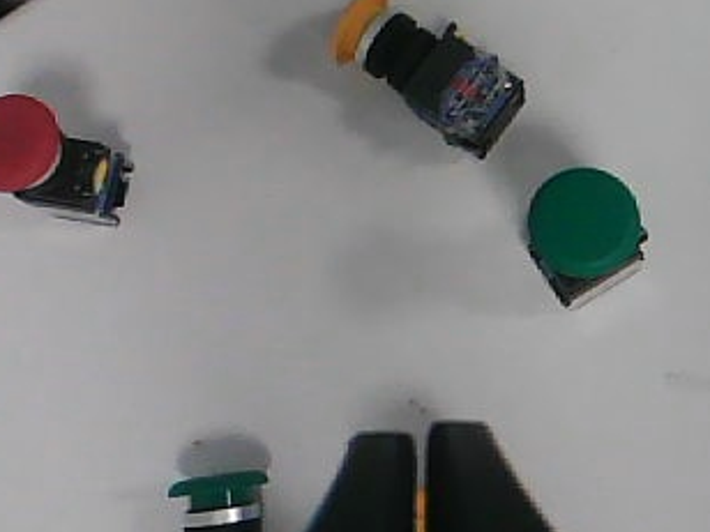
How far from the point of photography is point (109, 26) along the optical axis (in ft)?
1.72

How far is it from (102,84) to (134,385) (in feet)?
0.45

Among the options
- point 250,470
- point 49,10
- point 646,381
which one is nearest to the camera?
point 646,381

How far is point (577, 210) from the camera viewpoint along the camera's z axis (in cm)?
38.2

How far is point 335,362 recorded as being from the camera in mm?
472

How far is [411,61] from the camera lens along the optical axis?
0.46 metres

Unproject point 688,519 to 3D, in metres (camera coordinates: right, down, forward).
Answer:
(0.127, 0.096, 0.428)

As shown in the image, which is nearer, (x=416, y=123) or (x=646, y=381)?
(x=646, y=381)

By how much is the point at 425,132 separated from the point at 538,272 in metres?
0.08

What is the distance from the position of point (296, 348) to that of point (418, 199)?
0.265ft

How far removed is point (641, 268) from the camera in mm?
448

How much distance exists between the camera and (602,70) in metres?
0.47

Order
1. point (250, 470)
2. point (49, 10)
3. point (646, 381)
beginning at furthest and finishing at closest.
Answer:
point (49, 10) → point (250, 470) → point (646, 381)

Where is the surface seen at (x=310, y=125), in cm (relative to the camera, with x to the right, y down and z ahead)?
(-2.0, -6.1, 49.3)

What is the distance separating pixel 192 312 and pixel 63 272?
0.207ft

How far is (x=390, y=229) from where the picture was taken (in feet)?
1.56

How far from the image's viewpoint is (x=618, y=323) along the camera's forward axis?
17.57 inches

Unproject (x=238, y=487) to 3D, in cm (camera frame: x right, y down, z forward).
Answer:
(-4.4, 8.4, 44.0)

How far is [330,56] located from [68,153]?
11.8 centimetres

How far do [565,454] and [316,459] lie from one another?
0.10 metres

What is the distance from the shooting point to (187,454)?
48.1 cm

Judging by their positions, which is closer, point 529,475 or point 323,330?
point 529,475
